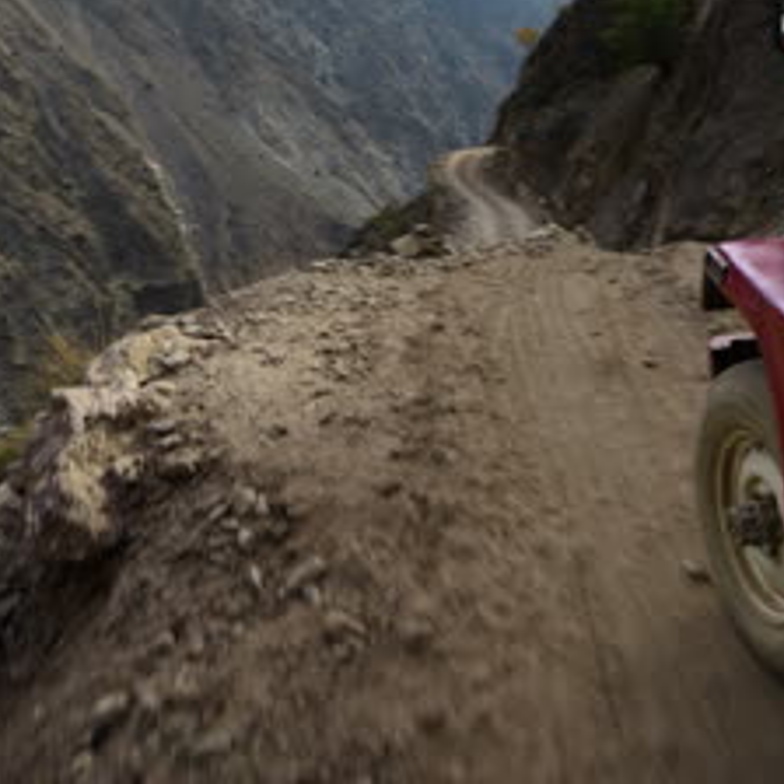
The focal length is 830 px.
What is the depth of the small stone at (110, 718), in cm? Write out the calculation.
Edge pixels: (131, 694), (88, 743)
Actual size ≈ 18.5 cm
Size in pixels = sqrt((131 - 88)^2 + (743 - 694)^2) = 65 px
Depth = focal length * actual size / size in pixels = 830 * 18.5 / 65 = 236.2 cm
